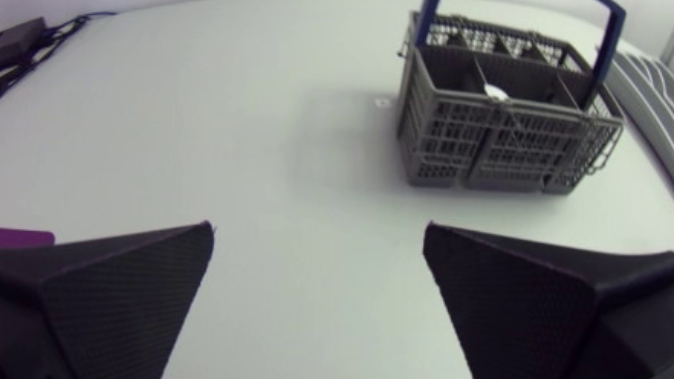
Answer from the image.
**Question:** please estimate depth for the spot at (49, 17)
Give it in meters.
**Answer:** 0.527 m

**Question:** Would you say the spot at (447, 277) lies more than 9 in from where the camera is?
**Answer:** no

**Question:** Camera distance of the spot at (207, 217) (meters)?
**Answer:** 0.306 m

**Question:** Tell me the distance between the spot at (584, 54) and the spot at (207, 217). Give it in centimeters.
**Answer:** 78.1 cm

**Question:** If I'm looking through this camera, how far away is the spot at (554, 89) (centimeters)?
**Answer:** 29.9 cm

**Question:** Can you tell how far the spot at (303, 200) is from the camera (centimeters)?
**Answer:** 32.4 cm

